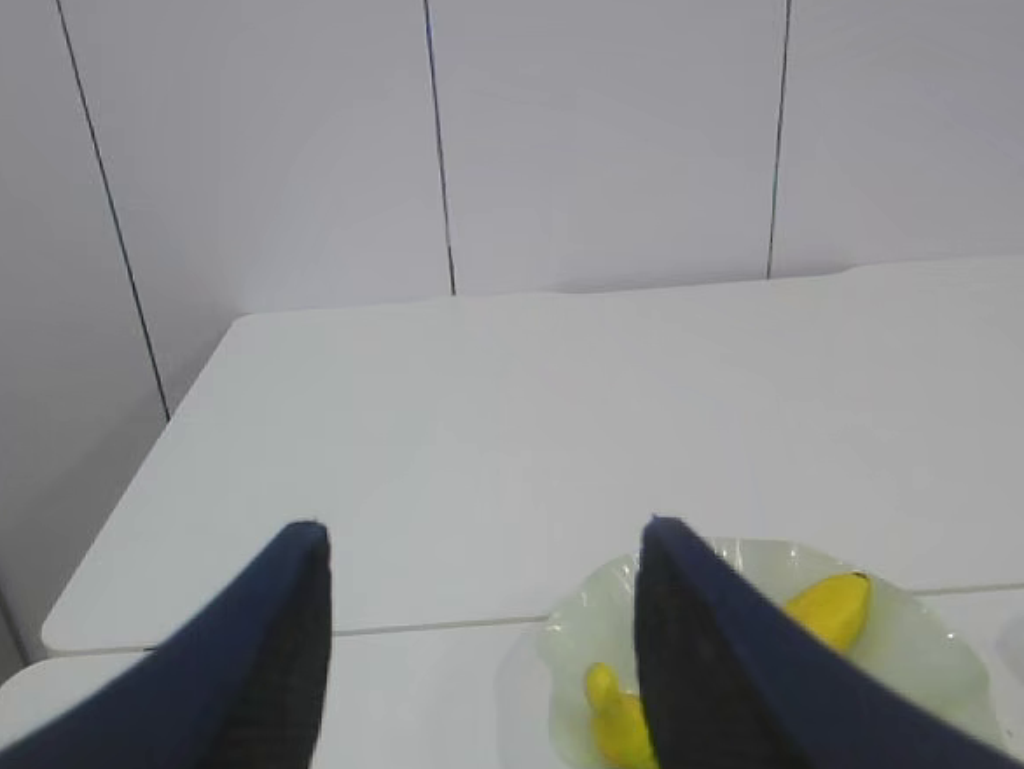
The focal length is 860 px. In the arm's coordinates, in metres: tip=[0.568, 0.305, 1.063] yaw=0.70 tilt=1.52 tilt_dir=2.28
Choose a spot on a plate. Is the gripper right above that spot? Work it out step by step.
Plate: pixel (579, 637)
Where the gripper would land: below the image
Gap right in the image: about 0.051 m
Gap up in the image: about 0.284 m
Image right, in the arm's axes = (cos(yaw), sin(yaw)) = (cos(0.70), sin(0.70)) = (0.765, 0.644)
Image up, in the arm's axes = (-sin(yaw), cos(yaw)) = (-0.644, 0.765)
Move = gap right * image right + gap up * image up = 0.051 * (0.765, 0.644) + 0.284 * (-0.644, 0.765) = (-0.144, 0.250) m
Goal = tip + move = (0.568, 0.305) + (-0.144, 0.250) = (0.424, 0.555) m
Distance to move = sqrt((-0.144)^2 + 0.250^2) = 0.289 m
Lined up (within 0.02 m)? 0.289 >= 0.02, so no
